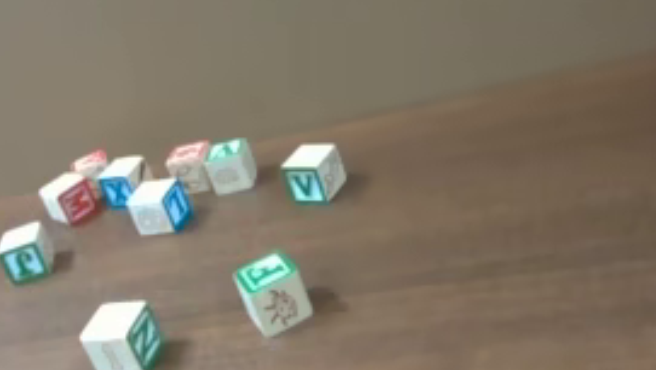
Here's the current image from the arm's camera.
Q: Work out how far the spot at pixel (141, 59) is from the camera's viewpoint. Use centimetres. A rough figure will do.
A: 64 cm
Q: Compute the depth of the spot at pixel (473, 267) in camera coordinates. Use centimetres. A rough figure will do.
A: 43 cm
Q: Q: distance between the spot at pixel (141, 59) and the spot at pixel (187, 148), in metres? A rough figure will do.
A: 0.10 m
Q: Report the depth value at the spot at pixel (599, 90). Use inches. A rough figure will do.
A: 22 in
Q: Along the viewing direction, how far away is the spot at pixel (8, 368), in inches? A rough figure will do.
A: 19 in
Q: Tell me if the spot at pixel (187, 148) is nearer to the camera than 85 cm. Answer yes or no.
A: Yes
